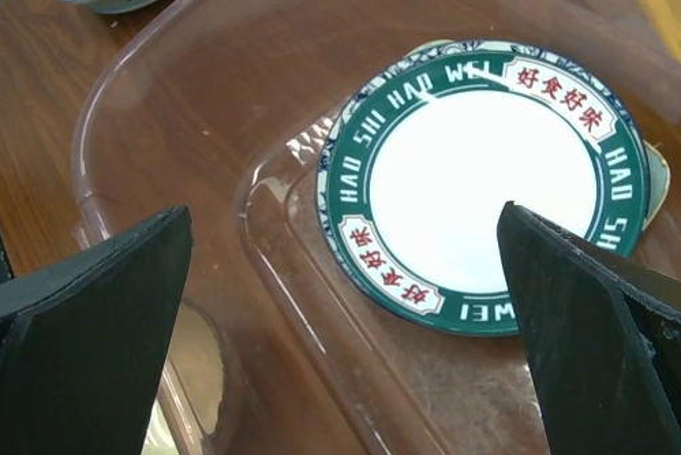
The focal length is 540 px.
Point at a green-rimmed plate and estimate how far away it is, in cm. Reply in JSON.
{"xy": [471, 126], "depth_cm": 37.9}
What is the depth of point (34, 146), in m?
0.583
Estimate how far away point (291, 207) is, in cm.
44.6
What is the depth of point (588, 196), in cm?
33.2
